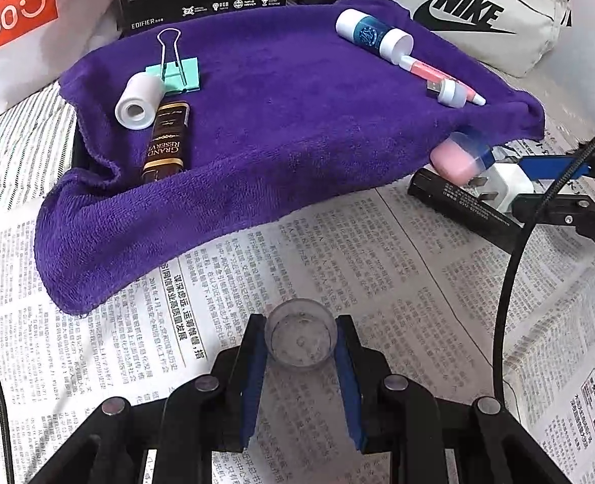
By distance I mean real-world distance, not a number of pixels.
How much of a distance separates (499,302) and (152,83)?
0.243 meters

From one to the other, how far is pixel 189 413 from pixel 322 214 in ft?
0.386

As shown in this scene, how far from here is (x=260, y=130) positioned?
0.601 feet

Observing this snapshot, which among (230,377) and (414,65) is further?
(414,65)

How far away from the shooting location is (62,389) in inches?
3.88

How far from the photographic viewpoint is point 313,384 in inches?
4.49

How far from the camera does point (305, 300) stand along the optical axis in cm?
12.5

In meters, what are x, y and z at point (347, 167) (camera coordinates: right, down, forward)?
(0.024, -0.037, 0.148)

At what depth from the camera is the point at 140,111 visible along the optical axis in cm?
17.3

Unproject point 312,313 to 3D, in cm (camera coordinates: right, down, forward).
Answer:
(0.6, 2.9, 12.3)

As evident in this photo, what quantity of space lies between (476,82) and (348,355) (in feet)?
0.910

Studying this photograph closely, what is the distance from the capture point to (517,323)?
0.427 ft

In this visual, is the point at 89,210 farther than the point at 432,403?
Yes

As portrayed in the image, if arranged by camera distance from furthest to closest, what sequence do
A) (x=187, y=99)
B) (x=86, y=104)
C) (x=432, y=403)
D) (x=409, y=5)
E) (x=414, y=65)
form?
(x=409, y=5)
(x=414, y=65)
(x=187, y=99)
(x=86, y=104)
(x=432, y=403)

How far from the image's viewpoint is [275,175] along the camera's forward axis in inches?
5.28

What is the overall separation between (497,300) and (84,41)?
1.408 feet

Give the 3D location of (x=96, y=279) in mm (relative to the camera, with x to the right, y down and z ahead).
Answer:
(-91, 17, 120)

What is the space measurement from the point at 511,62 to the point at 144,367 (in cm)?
51.0

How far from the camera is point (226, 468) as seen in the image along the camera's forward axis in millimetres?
92

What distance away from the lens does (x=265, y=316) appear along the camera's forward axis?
0.121 m

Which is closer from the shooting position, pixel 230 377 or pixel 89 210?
pixel 230 377

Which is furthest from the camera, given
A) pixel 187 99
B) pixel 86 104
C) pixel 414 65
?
pixel 414 65

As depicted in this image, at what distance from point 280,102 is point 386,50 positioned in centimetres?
12.7
